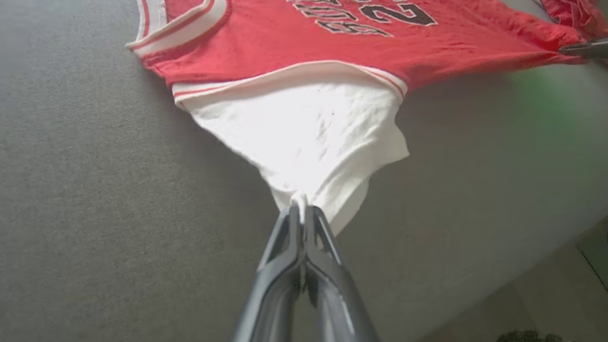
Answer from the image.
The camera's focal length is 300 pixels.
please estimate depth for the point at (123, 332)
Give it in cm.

around 15.4 cm

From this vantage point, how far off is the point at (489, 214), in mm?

around 273 mm

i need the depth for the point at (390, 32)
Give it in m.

around 0.281 m

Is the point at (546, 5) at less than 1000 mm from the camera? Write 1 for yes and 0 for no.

1

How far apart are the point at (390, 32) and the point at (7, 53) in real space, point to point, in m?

around 0.307 m

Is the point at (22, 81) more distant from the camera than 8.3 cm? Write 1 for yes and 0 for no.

1

